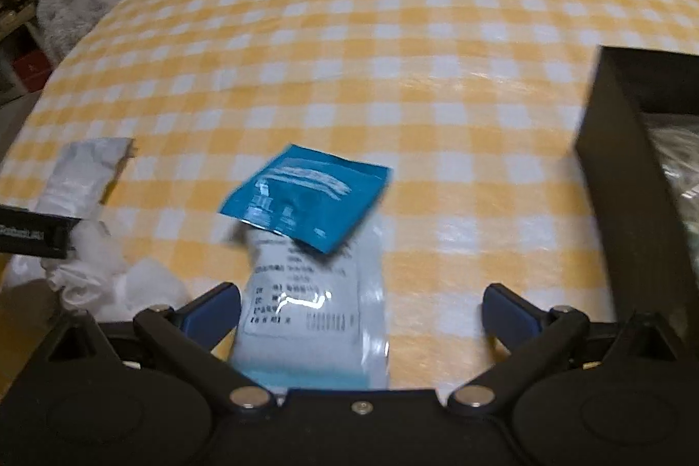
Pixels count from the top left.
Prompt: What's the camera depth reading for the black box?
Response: 13.1 centimetres.

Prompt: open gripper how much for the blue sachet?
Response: 5.9 centimetres.

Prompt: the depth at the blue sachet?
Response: 17.3 centimetres.

